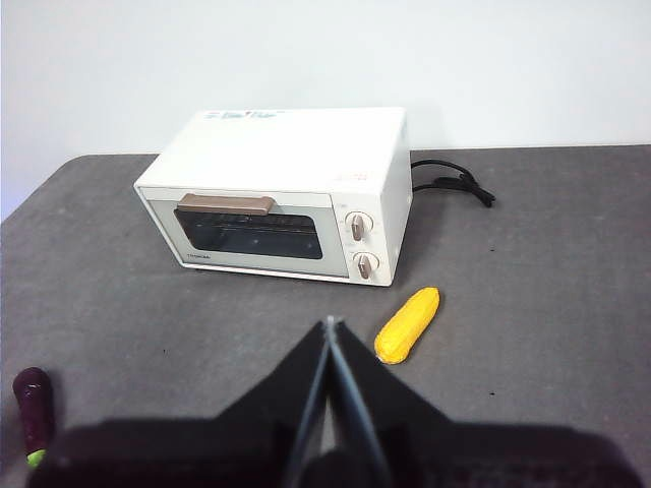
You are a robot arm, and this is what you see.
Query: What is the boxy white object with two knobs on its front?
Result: A toaster oven
Query: What distance separates the point at column 273, row 73 from the camera? Use a full sentence.
Result: The depth of the point at column 273, row 73 is 35.6 in.
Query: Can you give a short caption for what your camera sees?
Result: Toaster oven and toy vegetables on a table
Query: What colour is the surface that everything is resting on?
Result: The surface is dark grey.
